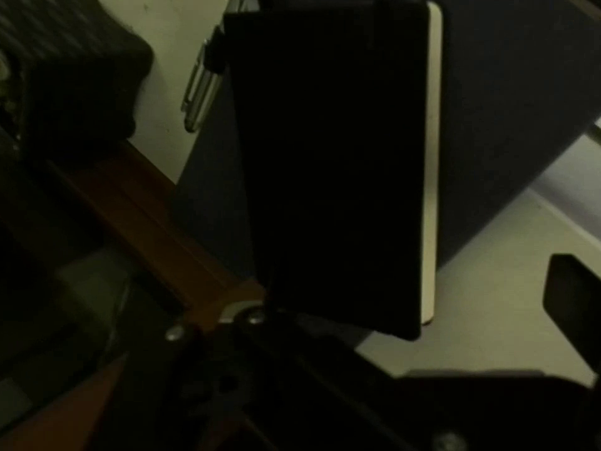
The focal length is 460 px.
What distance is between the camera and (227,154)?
24.9cm

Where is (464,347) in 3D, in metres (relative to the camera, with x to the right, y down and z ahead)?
(0.082, 0.062, 0.225)

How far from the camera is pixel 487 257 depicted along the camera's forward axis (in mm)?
201

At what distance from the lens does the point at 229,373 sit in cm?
11.5

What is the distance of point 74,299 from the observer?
30.4 cm

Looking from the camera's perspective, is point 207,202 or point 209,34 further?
point 207,202

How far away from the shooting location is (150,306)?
285 millimetres

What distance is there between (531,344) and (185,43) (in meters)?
0.23

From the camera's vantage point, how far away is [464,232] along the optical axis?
195 millimetres

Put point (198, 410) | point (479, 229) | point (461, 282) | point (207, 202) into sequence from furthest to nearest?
point (207, 202)
point (461, 282)
point (479, 229)
point (198, 410)

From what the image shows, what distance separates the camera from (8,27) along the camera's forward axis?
226 millimetres

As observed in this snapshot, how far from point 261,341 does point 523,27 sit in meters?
0.14

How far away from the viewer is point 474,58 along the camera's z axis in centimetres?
16.6

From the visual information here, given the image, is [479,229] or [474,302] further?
[474,302]

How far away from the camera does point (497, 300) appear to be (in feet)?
0.68

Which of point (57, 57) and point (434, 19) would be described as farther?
point (57, 57)

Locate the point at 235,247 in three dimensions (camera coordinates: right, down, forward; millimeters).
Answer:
(-38, 13, 273)

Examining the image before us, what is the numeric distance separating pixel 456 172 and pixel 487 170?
13mm

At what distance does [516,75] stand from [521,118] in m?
0.02

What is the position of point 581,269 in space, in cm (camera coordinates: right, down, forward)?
(8.8, 1.4, 13.8)

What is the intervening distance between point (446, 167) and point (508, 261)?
5.2 centimetres

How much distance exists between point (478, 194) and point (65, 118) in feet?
0.70

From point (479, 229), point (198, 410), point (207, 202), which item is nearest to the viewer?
point (198, 410)
